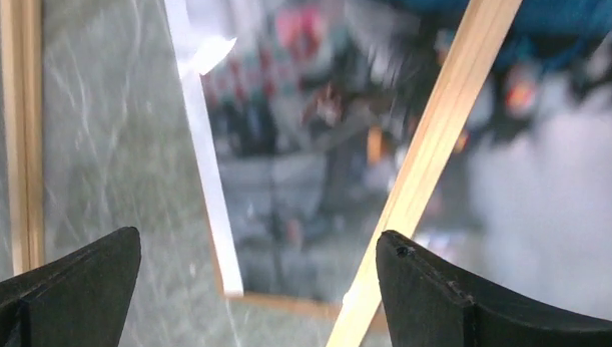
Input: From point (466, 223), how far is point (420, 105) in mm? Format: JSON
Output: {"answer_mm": 68}
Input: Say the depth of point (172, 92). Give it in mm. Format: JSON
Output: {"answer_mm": 298}
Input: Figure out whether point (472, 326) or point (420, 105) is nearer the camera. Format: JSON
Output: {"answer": "point (472, 326)"}
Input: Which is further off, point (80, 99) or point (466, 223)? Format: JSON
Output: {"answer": "point (80, 99)"}
